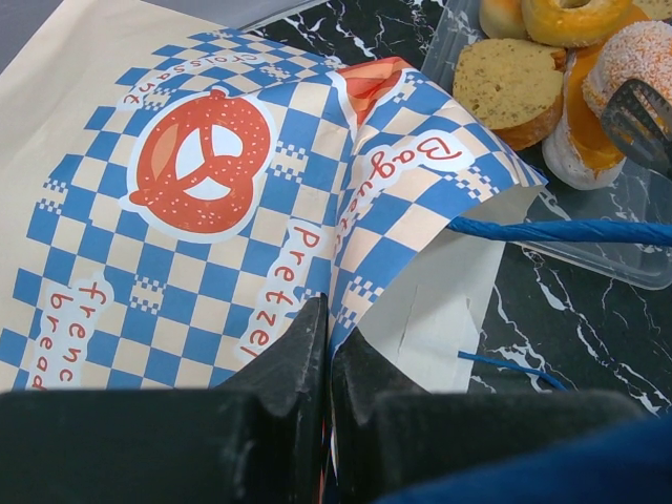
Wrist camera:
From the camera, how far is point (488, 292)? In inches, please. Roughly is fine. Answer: 14 inches
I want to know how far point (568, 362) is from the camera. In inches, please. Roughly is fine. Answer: 13 inches
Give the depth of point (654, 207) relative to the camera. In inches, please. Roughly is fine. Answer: 16 inches
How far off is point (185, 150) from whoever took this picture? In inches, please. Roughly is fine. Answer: 8 inches
